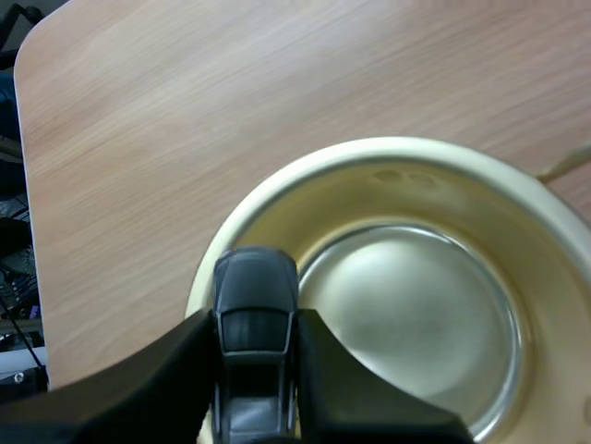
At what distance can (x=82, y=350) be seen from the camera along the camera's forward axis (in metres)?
0.270

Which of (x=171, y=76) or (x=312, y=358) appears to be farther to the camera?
(x=171, y=76)

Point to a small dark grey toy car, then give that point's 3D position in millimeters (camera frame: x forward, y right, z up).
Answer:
(255, 323), at (103, -12, -28)

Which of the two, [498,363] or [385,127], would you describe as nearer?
[498,363]

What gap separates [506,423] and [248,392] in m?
0.126

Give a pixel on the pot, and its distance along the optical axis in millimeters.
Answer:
[406,305], 180 millimeters

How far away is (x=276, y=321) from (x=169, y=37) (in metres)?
0.244

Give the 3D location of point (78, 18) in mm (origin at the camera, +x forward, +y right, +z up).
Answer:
(301, -185, 175)

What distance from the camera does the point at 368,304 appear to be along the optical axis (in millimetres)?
187

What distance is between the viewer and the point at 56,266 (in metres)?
0.290

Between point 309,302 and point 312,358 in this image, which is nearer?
point 312,358

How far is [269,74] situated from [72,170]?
18.4 centimetres

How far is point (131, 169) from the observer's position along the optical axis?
265 mm

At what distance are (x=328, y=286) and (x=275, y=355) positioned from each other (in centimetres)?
9.8

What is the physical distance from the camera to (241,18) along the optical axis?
23.8cm

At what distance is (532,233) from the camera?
4.89 inches

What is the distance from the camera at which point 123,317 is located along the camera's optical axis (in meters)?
0.256

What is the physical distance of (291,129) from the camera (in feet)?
0.716

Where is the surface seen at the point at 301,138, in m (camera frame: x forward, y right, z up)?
(0.215, 0.002, 0.052)
